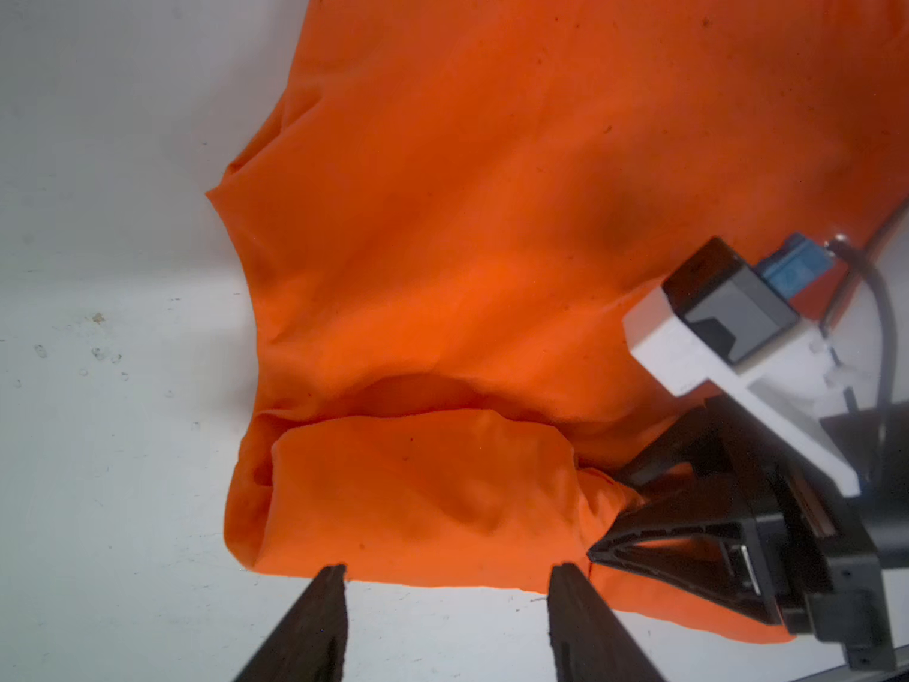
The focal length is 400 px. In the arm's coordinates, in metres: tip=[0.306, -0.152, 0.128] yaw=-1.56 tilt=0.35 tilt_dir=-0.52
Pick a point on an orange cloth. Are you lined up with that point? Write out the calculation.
Orange cloth: pixel (493, 161)
Going straight down, the gripper lands at: (417, 436)
Error right in the image ≈ 0.037 m
Error up in the image ≈ 0.117 m
Image right, in the arm's axes = (cos(yaw), sin(yaw)) = (cos(-1.56), sin(-1.56)) = (0.011, -1.000)
Image up, in the arm's axes = (-sin(yaw), cos(yaw)) = (1.000, 0.011)
Move = error right × image right + error up × image up = 0.037 × (0.011, -1.000) + 0.117 × (1.000, 0.011) = (0.117, -0.036) m
Goal = tip + move = (0.306, -0.152) + (0.117, -0.036) = (0.423, -0.188) m
Distance to move = √(0.117² + (-0.036)²) = 0.122 m
Lined up (within 0.02 m)? 0.122 ≥ 0.02, so no
